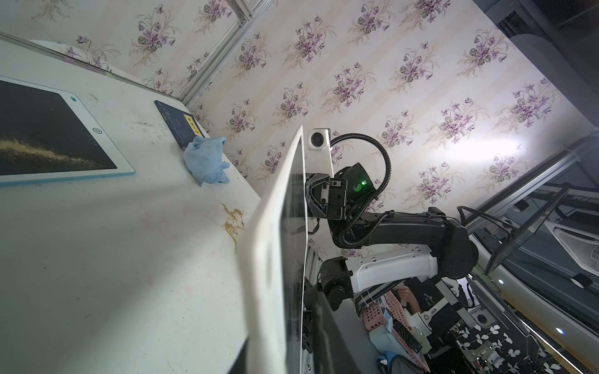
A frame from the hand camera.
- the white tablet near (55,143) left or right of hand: Left.
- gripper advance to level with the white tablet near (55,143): 9.4 inches.
